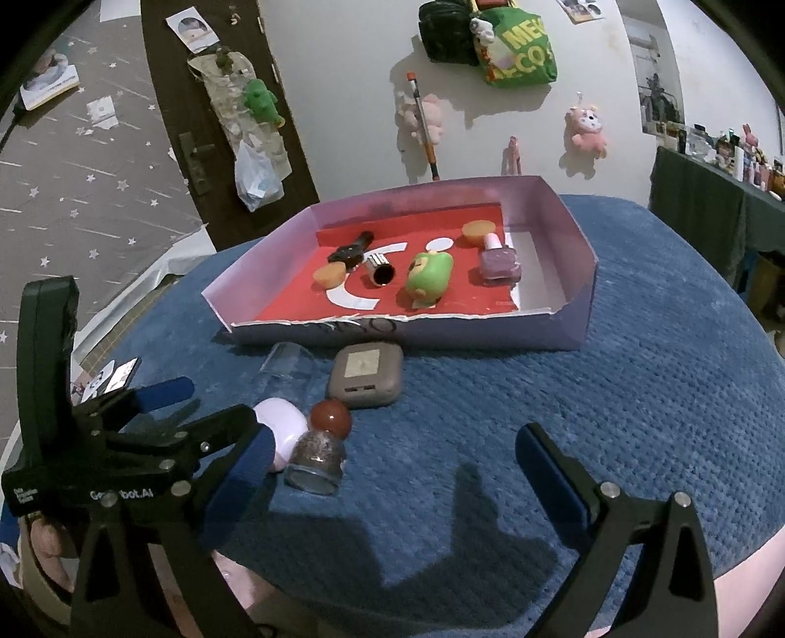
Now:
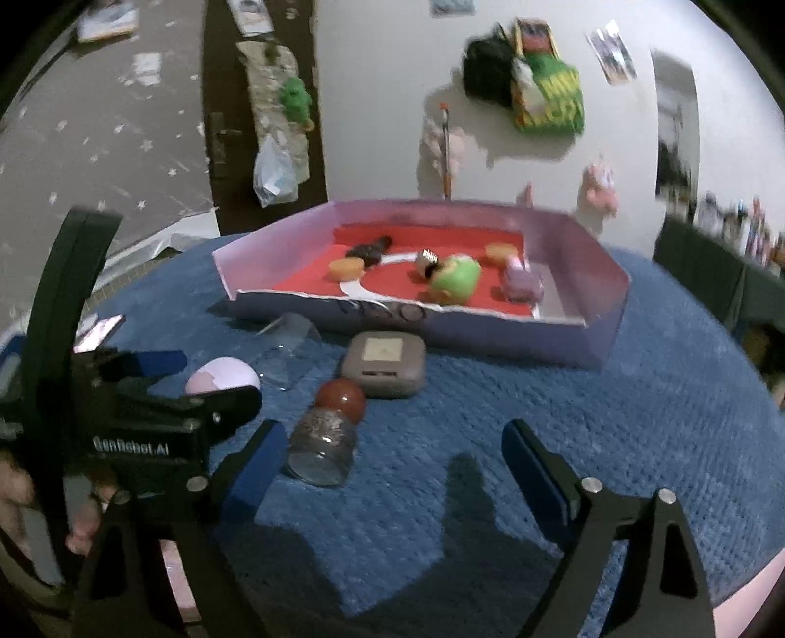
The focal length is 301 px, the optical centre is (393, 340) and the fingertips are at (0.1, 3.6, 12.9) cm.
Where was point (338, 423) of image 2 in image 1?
[325, 443]
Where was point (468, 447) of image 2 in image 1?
[446, 447]
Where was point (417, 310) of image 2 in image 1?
[387, 323]
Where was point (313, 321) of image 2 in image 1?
[302, 343]
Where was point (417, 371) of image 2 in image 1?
[394, 380]
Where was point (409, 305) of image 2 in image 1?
[378, 318]
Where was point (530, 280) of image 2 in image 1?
[505, 261]
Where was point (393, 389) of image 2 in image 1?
[375, 400]
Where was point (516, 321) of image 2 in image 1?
[480, 318]
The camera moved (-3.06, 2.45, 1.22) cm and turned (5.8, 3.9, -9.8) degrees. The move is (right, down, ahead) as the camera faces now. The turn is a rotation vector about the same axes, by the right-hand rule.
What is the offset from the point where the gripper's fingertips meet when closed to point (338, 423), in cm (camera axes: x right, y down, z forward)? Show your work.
Same point in image 1: (325, 443)
Lens distortion: small
With the camera's turn undone = (325, 443) rotated by (-5.8, -3.9, 9.8) degrees = (280, 465)
Shift in x = 280 - 338 = -58 px
Pixels from centre = 280 - 393 = -113 px
Depth = (focal length * move right - pixels from centre * move ahead) / shift = (301 * (-3.06) - (-113) * 1.22) / (-58) = (-921.06 - (-137.86)) / (-58) = -783.2 / (-58) = 13.5 cm
Right of the camera: about -2.5 cm
Down from the camera: about 3.9 cm
Offset = (right, down, depth) - fingertips = (-2.5, 3.9, 13.5) - (0.1, 3.6, 12.9) = (-2.6, 0.3, 0.6) cm
If I closed now, would that point be between the fingertips? maybe
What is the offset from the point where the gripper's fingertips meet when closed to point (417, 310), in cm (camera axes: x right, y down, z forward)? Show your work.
Same point in image 1: (387, 323)
Lens distortion: small
With the camera's turn undone = (387, 323) rotated by (-5.8, -3.9, 9.8) degrees = (367, 351)
Shift in x = 367 - 417 = -50 px
Pixels from centre = 367 - 393 = -26 px
Depth = (focal length * move right - pixels from centre * move ahead) / shift = (301 * (-3.06) - (-26) * 1.22) / (-50) = (-921.06 - (-31.72)) / (-50) = -889.34 / (-50) = 17.8 cm
Right of the camera = (x - centre x) * depth / focal length = (417 - 393) * 17.8 / 301 = 1.4 cm
Down from the camera = (y - centre y) * depth / focal length = (310 - 340) * 17.8 / 301 = -1.8 cm
Offset = (right, down, depth) - fingertips = (1.4, -1.8, 17.8) - (0.1, 3.6, 12.9) = (1.3, -5.4, 4.9) cm
If I closed now, would that point be between the fingertips? no
